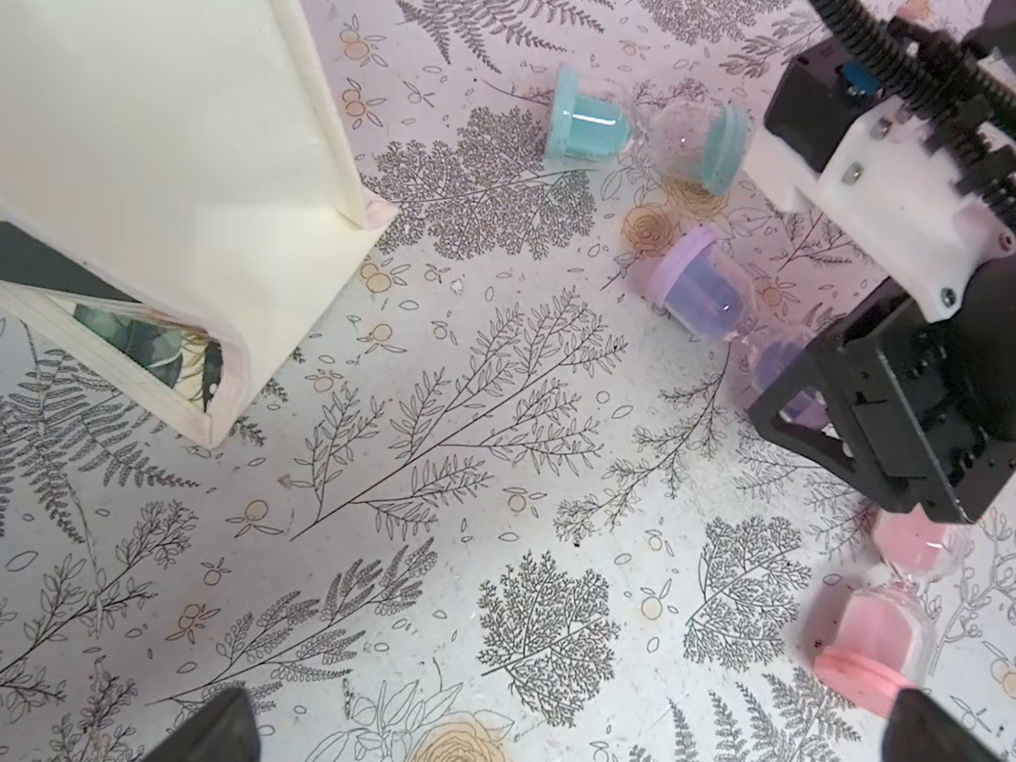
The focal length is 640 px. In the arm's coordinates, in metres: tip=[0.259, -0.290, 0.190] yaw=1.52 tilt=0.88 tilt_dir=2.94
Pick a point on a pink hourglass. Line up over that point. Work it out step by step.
Pink hourglass: pixel (890, 618)
Where the gripper would land: (501, 666)
Error right in the picture ≈ 0.157 m
Error up in the picture ≈ 0.017 m
Picture right, in the arm's axes = (cos(yaw), sin(yaw)) = (cos(1.52), sin(1.52)) = (0.051, 0.999)
Picture up, in the arm's axes = (-sin(yaw), cos(yaw)) = (-0.999, 0.051)
Move = error right × picture right + error up × picture up = 0.157 × (0.051, 0.999) + 0.017 × (-0.999, 0.051) = (-0.009, 0.158) m
New position = tip + move = (0.259, -0.290) + (-0.009, 0.158) = (0.250, -0.132) m
Length of the move = √((-0.009)² + 0.158²) = 0.158 m
Lined up before moving (within 0.02 m)? 0.158 ≥ 0.02, so no
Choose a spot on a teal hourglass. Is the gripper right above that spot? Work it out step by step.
Teal hourglass: pixel (584, 119)
Where the gripper would land: (501, 666)
Error right in the picture ≈ 0.027 m
Error up in the picture ≈ 0.230 m
Picture right, in the arm's axes = (cos(yaw), sin(yaw)) = (cos(1.52), sin(1.52)) = (0.051, 0.999)
Picture up, in the arm's axes = (-sin(yaw), cos(yaw)) = (-0.999, 0.051)
Move = error right × picture right + error up × picture up = 0.027 × (0.051, 0.999) + 0.230 × (-0.999, 0.051) = (-0.228, 0.039) m
New position = tip + move = (0.259, -0.290) + (-0.228, 0.039) = (0.031, -0.251) m
Length of the move = √((-0.228)² + 0.039²) = 0.231 m
Lined up (within 0.02 m)? 0.231 ≥ 0.02, so no
